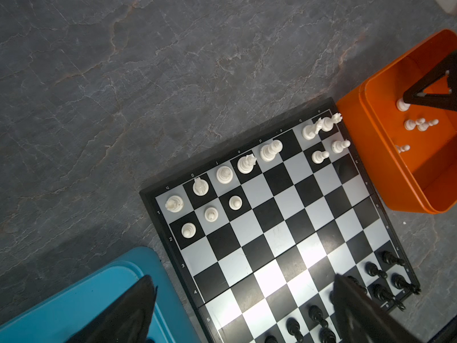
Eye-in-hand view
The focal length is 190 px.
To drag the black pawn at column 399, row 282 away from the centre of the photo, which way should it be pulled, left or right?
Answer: right
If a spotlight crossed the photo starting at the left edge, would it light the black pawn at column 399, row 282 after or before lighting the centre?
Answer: after
